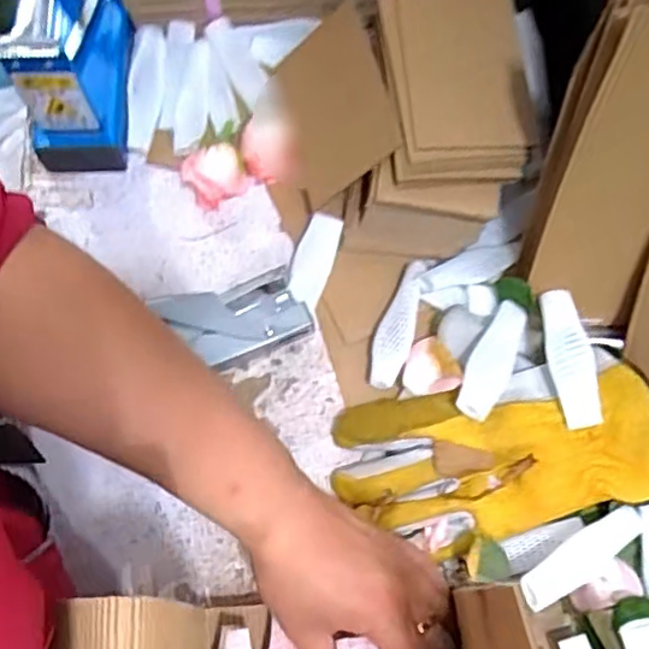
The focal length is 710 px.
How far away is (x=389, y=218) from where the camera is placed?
0.502 metres

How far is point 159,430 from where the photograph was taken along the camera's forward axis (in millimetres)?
318

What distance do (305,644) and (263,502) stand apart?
82mm

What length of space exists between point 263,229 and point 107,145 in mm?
128

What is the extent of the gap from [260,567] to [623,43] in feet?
1.004

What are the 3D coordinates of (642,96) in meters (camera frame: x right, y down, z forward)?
(0.162, -0.116, 0.363)

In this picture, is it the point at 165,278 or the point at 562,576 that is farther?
the point at 165,278

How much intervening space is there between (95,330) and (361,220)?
0.248 meters

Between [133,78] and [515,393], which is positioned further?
[133,78]

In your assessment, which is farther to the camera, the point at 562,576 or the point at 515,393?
the point at 515,393

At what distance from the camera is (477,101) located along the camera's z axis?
0.484 meters

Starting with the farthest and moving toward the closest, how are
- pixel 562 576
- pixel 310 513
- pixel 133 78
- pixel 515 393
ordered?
pixel 133 78 → pixel 515 393 → pixel 562 576 → pixel 310 513

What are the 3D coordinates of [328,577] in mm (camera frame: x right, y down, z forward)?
(2, 124, 343)

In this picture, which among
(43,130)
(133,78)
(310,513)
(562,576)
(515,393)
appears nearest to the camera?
(310,513)

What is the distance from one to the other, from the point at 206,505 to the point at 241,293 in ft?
0.620

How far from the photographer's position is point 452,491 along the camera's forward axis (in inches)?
17.26

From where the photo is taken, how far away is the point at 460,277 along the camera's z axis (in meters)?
0.487

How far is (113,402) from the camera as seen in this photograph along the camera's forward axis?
0.308 metres

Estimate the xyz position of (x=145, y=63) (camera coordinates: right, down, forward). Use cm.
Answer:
(-13.9, -20.2, 56.1)

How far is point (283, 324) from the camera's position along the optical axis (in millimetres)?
475

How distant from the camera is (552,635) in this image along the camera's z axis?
0.400 metres

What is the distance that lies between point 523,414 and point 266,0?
0.374 m

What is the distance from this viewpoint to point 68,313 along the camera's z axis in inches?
11.49
